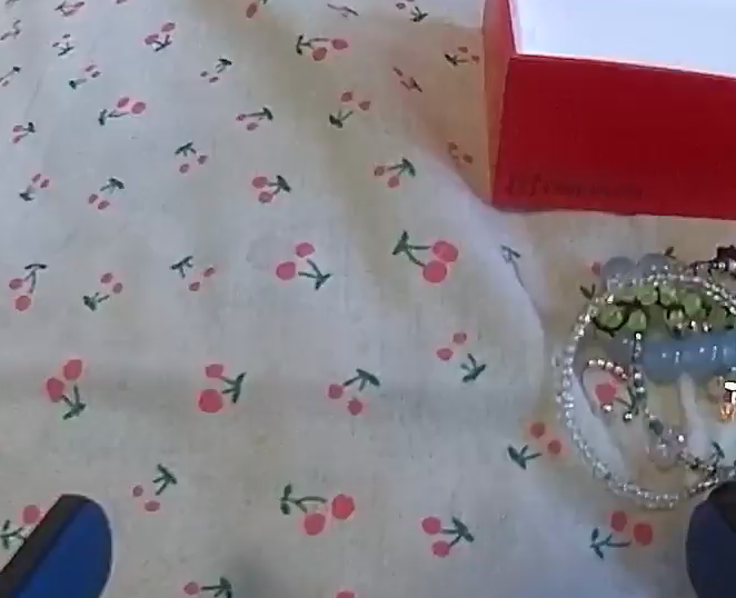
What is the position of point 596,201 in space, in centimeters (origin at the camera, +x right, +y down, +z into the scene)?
(6.9, -3.0, 19.9)

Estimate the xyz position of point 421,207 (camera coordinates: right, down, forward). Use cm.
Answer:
(1.5, -2.7, 19.7)

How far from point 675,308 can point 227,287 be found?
0.414ft

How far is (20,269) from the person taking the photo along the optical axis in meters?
0.206

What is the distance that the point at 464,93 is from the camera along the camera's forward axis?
0.765 ft

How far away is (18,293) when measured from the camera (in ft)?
0.661

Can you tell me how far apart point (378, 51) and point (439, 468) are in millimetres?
145

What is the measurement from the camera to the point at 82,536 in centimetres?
9.9

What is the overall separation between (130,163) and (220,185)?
0.038 meters

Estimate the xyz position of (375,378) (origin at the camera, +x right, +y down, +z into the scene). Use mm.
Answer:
(2, 21, 178)

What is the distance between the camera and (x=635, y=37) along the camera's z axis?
19.4 centimetres

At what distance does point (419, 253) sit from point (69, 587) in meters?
0.131

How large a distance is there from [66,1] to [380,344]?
0.233 m

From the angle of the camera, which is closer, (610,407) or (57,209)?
(610,407)

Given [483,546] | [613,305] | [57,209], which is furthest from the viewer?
[57,209]

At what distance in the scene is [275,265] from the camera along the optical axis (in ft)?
0.644

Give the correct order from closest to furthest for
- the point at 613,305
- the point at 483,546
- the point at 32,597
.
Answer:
the point at 32,597 → the point at 483,546 → the point at 613,305

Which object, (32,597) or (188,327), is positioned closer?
(32,597)

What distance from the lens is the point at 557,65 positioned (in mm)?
158

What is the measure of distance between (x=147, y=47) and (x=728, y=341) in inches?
9.20

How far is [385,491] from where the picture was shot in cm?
16.4

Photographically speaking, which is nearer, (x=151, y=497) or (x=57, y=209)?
(x=151, y=497)

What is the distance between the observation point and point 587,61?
0.512 ft
